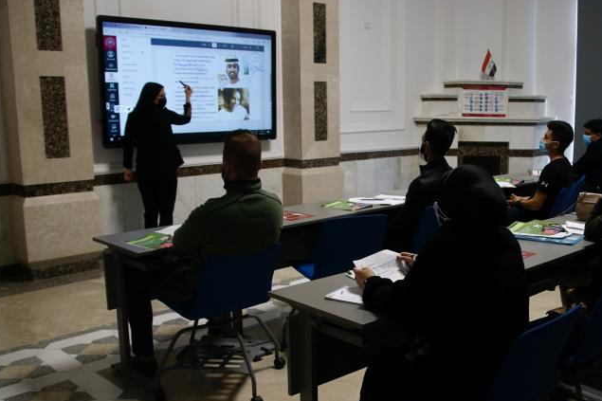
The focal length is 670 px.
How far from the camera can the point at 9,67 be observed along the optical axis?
4994 millimetres

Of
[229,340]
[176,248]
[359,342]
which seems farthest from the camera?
[229,340]

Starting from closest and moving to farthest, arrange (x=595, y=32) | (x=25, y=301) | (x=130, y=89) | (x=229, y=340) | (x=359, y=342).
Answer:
(x=359, y=342)
(x=229, y=340)
(x=25, y=301)
(x=130, y=89)
(x=595, y=32)

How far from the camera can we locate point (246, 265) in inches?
118

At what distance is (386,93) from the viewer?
802 cm

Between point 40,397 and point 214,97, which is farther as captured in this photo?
point 214,97

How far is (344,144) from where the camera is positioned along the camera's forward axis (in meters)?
7.65

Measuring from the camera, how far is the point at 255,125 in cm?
659

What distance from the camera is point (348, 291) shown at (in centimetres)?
229

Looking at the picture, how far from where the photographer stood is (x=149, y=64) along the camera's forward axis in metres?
5.72

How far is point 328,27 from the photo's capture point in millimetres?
6811

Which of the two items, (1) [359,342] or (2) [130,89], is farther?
(2) [130,89]

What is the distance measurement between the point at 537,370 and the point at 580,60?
6.93 meters

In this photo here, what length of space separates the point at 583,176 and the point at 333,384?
3056 millimetres

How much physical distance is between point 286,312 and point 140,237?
1.31 m

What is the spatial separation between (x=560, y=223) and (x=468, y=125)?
483 centimetres

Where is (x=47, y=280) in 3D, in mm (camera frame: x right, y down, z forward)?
(-1895, 602, 5189)

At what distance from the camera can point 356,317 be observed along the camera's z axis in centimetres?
206

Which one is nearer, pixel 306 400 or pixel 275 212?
pixel 306 400

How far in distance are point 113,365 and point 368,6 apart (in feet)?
18.0

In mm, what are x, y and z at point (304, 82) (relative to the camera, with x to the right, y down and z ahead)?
(43, -1160, 6655)

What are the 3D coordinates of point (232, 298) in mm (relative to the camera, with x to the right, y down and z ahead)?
(-305, 441, 3040)

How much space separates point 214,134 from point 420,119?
3101 millimetres
